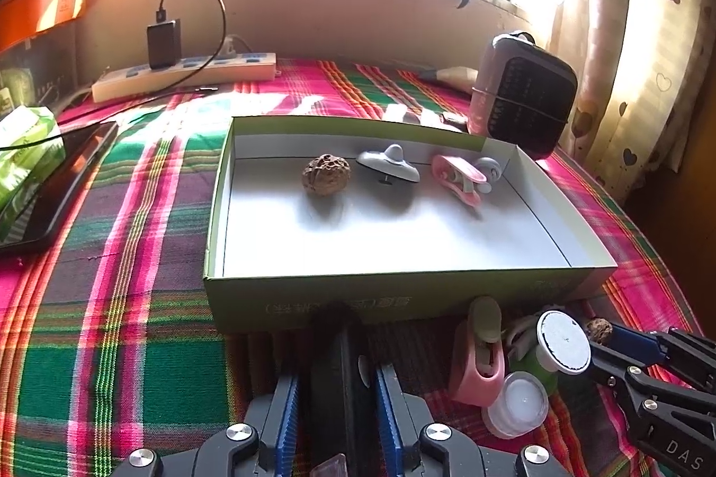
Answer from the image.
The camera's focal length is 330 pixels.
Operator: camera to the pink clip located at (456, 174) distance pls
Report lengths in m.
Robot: Depth: 0.218 metres.
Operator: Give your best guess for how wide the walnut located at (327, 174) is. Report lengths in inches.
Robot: That'd be about 1.1 inches.
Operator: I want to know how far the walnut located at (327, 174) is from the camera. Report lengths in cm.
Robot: About 18.3 centimetres from the camera.
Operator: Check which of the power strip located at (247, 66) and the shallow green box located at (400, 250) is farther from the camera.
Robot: I'd go with the power strip.
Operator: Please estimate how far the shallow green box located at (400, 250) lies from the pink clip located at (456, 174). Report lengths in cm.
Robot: Around 8.9 centimetres.
